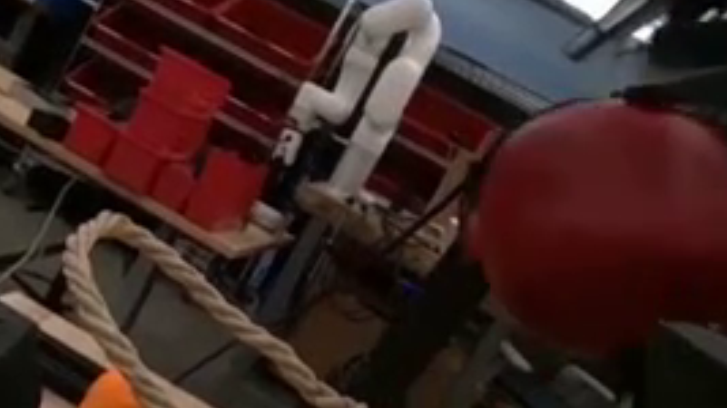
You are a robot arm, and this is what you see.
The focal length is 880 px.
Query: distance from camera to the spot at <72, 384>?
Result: 0.86 m
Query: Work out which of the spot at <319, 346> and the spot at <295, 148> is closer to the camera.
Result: the spot at <295, 148>
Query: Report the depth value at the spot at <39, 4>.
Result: 4.59 m
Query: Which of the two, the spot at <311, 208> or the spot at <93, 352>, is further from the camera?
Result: the spot at <311, 208>
